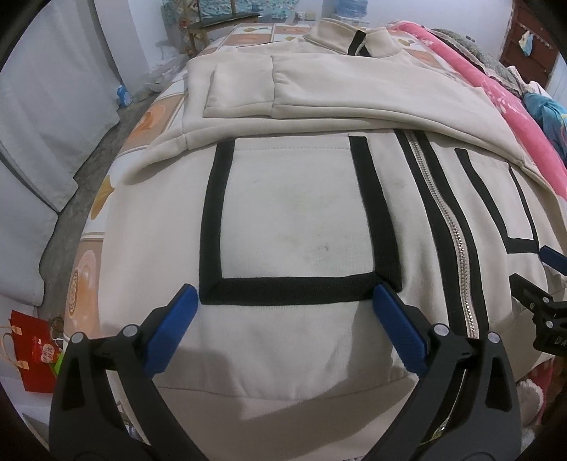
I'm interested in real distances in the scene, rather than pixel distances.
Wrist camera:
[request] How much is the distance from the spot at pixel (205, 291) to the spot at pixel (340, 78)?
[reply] 23.4 cm
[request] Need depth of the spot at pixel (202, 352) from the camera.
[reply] 9.7 cm
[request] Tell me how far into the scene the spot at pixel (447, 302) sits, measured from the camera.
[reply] 9.8 cm
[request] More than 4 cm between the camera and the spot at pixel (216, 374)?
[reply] yes
